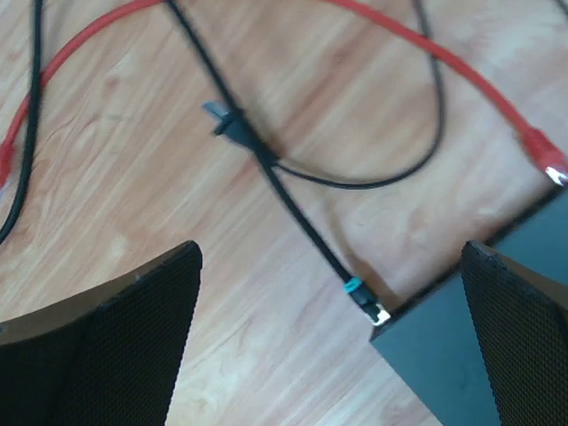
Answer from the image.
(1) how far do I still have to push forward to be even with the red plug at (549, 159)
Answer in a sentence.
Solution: The approach-axis offset between the TCP and the red plug at (549, 159) is 8.4 cm.
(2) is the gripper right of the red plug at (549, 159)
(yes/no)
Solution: no
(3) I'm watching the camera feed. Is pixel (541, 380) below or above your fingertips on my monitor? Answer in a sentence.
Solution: In the shot, pixel (541, 380) is below the fingertips.
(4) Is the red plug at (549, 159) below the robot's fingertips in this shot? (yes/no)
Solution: No.
